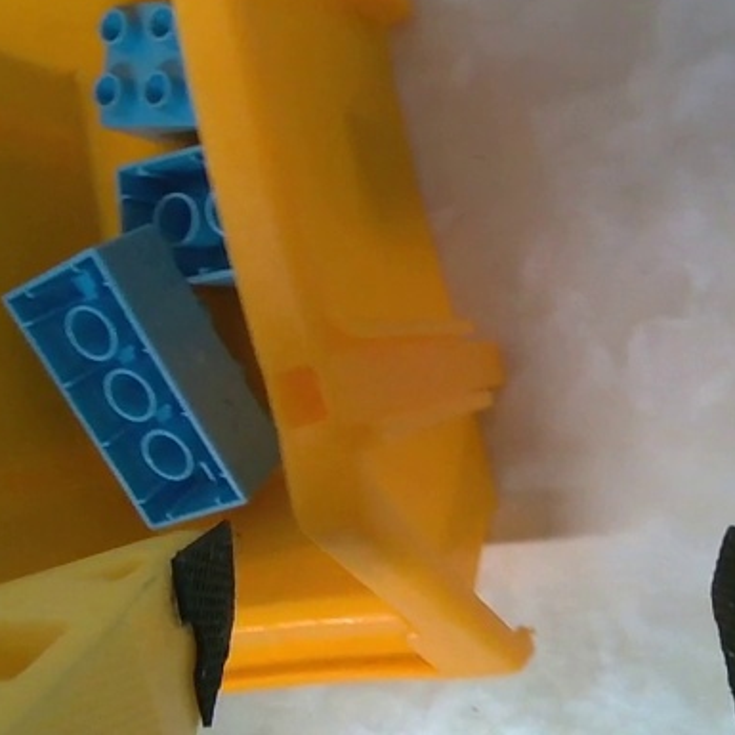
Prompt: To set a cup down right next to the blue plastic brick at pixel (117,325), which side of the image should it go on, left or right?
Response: left

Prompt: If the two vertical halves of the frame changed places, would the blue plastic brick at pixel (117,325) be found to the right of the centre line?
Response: yes

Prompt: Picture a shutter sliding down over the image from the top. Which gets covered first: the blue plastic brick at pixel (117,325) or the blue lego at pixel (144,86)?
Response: the blue lego

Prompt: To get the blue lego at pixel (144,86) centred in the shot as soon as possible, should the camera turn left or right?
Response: left

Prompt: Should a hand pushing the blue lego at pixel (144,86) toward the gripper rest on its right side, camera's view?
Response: no

